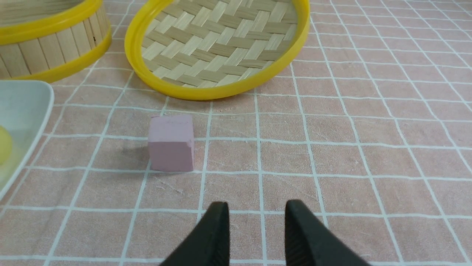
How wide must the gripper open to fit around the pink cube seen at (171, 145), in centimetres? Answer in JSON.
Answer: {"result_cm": 3.5}
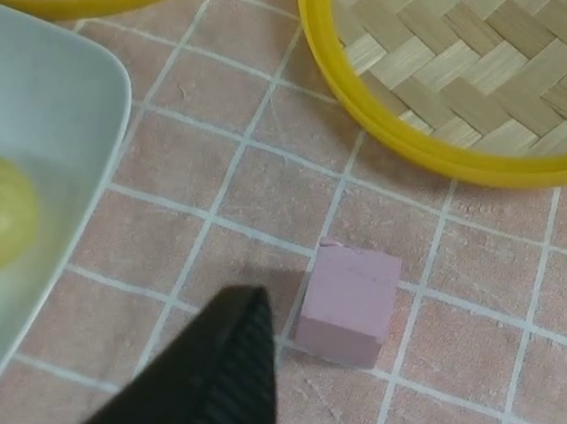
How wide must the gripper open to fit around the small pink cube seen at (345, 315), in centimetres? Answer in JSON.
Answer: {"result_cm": 3.4}
